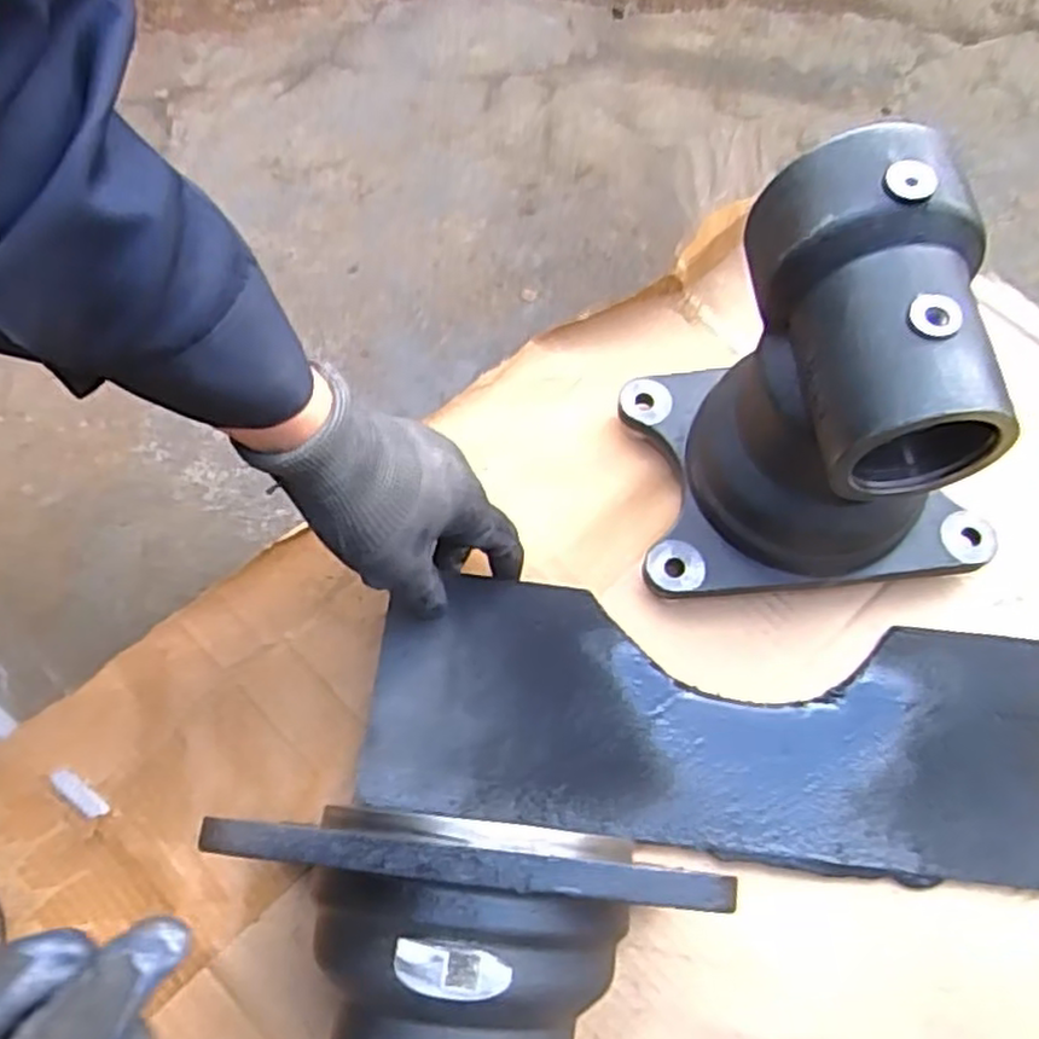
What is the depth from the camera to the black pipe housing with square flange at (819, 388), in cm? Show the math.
Edges: (846, 131), (846, 584)
Actual size parallel to the image plane: about 24.1 cm
Size in pixels = 584 - 131 = 453 px
Focal length: about 850 px
Distance from the camera = focal length * actual size / size in pixels = 850 * 24.1 / 453 = 45.2 cm
